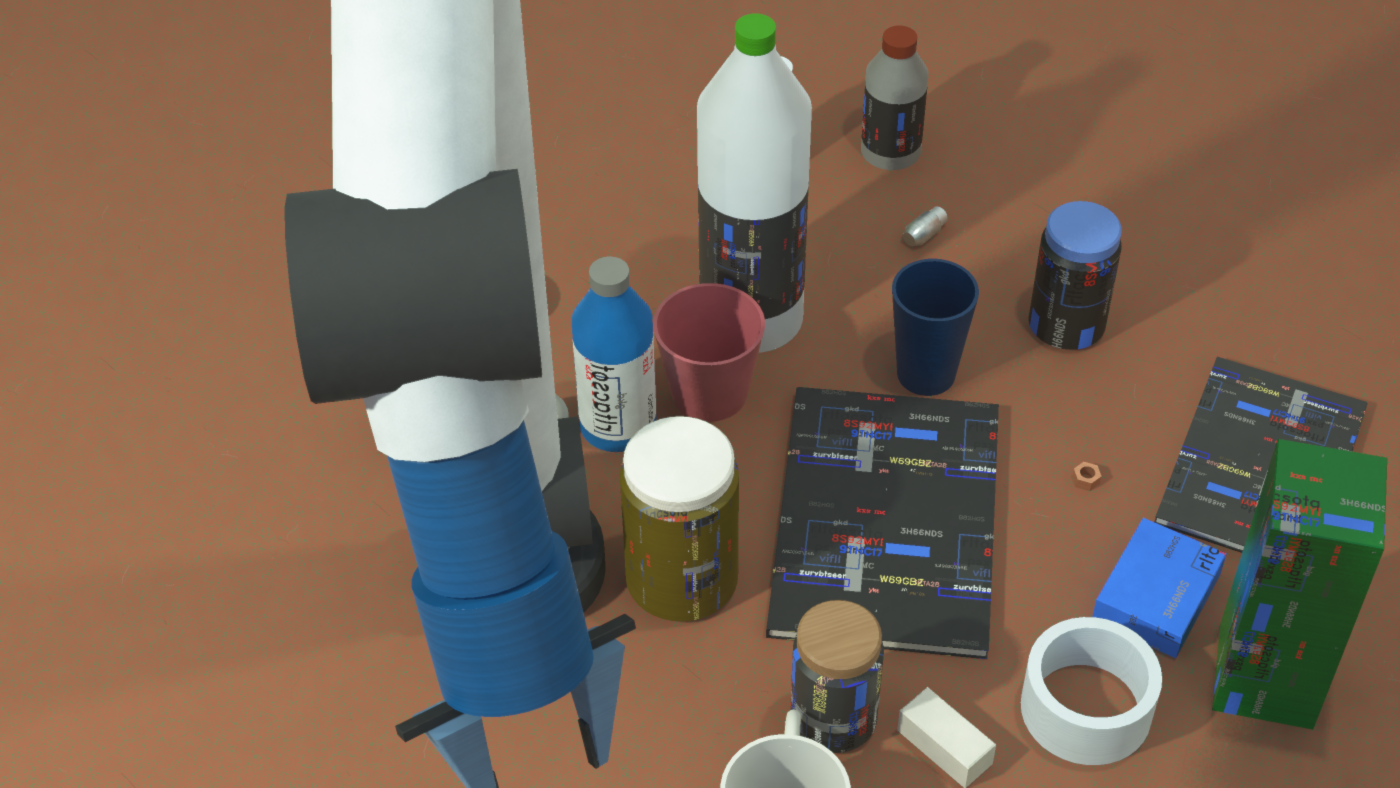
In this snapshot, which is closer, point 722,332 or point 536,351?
point 536,351

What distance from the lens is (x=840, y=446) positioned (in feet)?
5.50

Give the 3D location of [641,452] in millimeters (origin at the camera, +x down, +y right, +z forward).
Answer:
(42, -42, 1496)

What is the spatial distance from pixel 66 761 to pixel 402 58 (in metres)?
0.78

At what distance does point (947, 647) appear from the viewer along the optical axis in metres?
1.55

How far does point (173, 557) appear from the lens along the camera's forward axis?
63.91 inches

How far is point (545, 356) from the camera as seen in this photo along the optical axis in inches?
54.69

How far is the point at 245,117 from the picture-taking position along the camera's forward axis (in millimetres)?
1957

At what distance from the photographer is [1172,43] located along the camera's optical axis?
201.5 centimetres

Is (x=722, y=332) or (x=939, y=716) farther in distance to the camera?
(x=722, y=332)

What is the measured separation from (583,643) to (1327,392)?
2.961 ft

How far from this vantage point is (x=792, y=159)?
160.7 centimetres

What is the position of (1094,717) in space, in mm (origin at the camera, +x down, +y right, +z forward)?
(226, 275, 1465)

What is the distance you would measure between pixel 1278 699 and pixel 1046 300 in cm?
39.2

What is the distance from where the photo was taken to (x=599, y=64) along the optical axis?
6.569 feet

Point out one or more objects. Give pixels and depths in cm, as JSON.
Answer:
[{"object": "jar", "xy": [837, 674], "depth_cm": 142.5}, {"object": "book", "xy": [1245, 446], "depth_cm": 167.4}]

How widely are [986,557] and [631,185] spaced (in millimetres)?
510

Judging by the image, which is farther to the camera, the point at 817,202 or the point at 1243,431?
the point at 817,202
